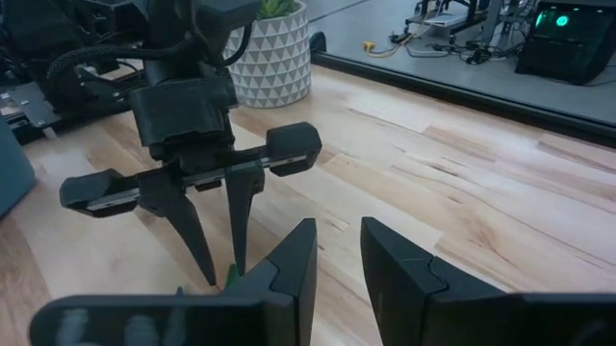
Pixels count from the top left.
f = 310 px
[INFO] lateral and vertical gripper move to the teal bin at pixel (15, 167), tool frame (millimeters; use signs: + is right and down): -337, 58
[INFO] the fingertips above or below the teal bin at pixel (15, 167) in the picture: below
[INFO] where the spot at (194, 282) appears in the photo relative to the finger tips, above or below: below
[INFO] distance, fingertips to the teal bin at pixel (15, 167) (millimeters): 411
